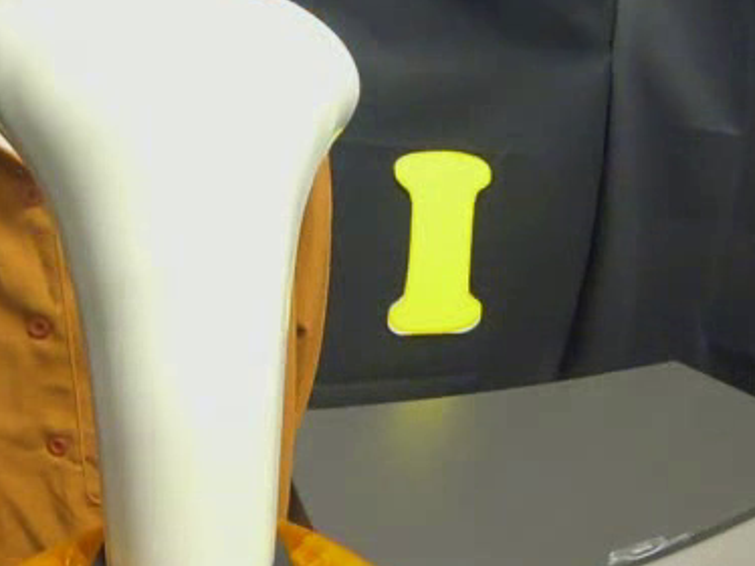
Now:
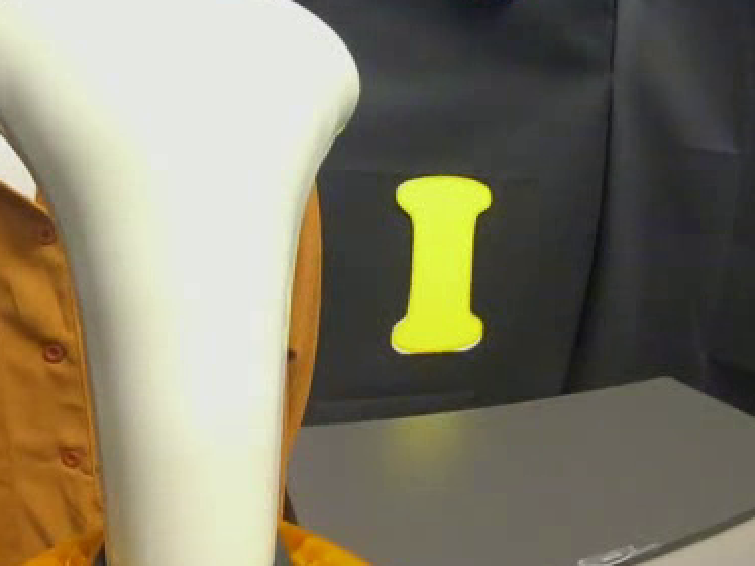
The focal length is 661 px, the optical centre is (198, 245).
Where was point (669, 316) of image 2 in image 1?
[669, 300]
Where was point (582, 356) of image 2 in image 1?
[580, 340]
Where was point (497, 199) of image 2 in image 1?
[497, 176]
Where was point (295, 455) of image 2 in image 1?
[299, 451]
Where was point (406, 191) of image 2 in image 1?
[405, 166]
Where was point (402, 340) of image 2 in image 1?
[400, 321]
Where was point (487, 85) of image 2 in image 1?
[487, 61]
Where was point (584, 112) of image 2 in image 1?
[585, 90]
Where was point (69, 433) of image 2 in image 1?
[55, 418]
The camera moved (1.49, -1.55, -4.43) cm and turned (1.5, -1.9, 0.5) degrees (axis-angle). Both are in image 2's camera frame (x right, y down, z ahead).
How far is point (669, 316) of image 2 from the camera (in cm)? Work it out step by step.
Same point in image 1: (669, 300)
Lens distortion: too large to triangulate
Depth: about 94.3 cm
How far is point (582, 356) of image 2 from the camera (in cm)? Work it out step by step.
Same point in image 1: (580, 340)
Lens distortion: too large to triangulate
Depth: about 106.2 cm
